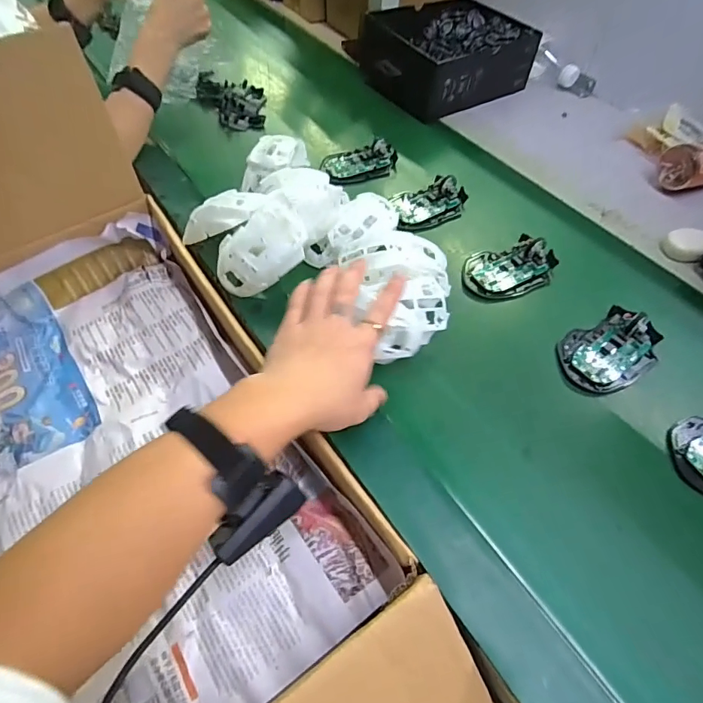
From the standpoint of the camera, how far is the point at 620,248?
569 mm

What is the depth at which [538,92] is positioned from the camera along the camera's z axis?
2.688ft

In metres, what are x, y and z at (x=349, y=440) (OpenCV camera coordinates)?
(-0.002, 0.081, 0.418)

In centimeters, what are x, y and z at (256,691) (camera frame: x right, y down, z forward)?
(-6.8, 24.4, 33.2)

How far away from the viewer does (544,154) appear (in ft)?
2.322

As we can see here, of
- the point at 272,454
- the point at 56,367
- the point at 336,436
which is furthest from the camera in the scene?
the point at 56,367

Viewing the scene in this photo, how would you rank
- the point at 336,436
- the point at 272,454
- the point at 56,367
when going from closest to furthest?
the point at 272,454
the point at 336,436
the point at 56,367

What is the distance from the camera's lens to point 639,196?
25.50 inches

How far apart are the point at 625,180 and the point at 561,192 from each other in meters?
0.106

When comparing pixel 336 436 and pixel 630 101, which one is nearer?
pixel 336 436

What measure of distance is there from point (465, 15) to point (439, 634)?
947mm

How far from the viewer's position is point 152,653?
0.339 m

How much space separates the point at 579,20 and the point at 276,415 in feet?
3.216

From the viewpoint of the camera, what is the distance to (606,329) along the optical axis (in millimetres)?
480

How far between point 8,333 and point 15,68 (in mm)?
268

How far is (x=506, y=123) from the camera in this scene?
73.6 cm

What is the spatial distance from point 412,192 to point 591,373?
32.8 centimetres

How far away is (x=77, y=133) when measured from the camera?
0.466 meters

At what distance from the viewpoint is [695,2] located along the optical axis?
0.712 metres

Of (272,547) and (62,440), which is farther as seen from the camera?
(62,440)

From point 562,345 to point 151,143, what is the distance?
61.2 cm

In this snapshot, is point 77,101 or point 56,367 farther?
point 56,367

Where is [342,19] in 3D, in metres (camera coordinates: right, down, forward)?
(-0.019, -0.670, 0.936)
